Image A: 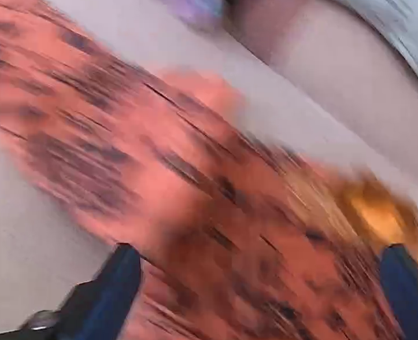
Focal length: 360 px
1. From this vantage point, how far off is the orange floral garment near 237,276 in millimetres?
~244 millimeters.
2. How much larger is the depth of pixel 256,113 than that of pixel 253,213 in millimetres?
~110 millimeters.
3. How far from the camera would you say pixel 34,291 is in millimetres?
~172 millimeters.
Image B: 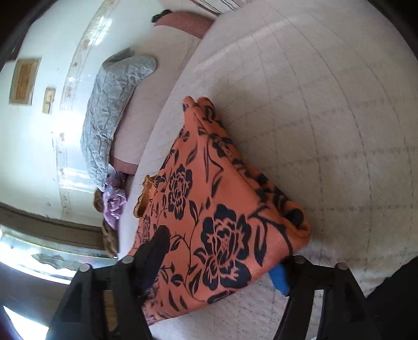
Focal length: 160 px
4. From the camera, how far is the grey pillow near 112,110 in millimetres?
~453 millimeters.
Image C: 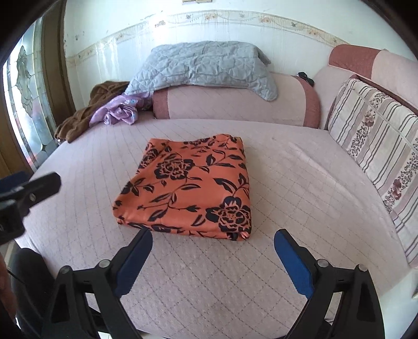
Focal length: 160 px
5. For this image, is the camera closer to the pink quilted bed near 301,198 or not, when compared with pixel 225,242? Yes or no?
No.
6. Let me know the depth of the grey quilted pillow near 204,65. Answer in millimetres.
~498 millimeters.
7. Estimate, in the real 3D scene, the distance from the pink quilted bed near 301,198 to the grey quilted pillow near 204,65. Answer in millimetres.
~565 millimeters.
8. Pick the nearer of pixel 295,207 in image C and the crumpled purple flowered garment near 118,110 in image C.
Pixel 295,207 in image C.
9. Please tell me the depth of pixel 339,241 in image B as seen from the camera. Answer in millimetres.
~75 millimeters.
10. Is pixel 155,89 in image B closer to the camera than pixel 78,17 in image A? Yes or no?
No.
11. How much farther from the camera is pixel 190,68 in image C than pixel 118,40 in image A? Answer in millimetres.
169 millimeters.
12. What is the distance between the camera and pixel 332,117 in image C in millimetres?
~536 millimeters.
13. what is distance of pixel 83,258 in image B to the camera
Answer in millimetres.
~925 millimeters.
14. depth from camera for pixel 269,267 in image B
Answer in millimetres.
~74 millimeters.
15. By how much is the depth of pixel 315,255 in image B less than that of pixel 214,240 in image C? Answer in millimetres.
165 millimeters.
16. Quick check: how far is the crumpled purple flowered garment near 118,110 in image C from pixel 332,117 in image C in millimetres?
~965 millimeters.
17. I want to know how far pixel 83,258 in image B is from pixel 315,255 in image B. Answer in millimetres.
~1531 millimeters.
